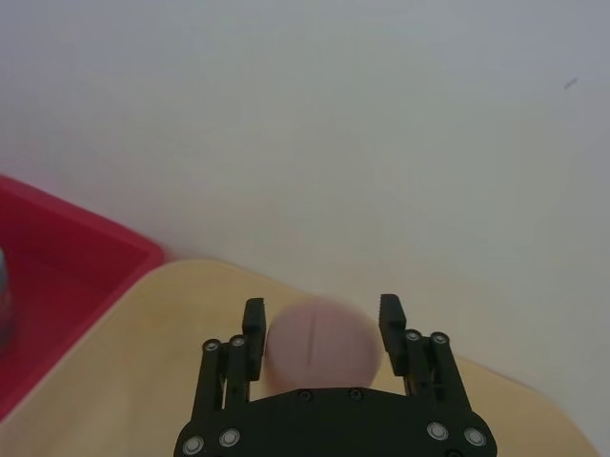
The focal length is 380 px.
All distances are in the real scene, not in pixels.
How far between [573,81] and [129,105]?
0.259 metres

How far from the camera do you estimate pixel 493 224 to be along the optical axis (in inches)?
8.91

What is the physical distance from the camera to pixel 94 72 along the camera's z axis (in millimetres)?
246

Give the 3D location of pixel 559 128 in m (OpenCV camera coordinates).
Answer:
(0.131, -0.052, 0.191)

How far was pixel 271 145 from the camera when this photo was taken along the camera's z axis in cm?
23.8

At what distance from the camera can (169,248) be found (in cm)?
30.6

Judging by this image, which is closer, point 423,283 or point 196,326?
point 423,283

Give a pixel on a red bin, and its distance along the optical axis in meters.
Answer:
[57, 239], 0.290 meters

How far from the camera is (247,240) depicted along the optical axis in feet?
0.927

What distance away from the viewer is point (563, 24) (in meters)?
0.170

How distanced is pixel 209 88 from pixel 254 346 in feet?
0.533

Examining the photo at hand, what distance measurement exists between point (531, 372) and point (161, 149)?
31.2cm

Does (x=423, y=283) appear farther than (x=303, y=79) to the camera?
Yes

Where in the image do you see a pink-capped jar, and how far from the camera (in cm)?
[318,345], 15.2 cm

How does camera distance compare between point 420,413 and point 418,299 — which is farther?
point 418,299

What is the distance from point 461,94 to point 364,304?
15.9 centimetres

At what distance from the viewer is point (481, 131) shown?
20.2 centimetres

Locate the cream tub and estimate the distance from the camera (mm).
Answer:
(134, 371), 260 mm

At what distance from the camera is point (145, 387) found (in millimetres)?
258

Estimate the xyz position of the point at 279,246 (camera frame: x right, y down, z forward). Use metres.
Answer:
(-0.020, 0.013, 0.277)
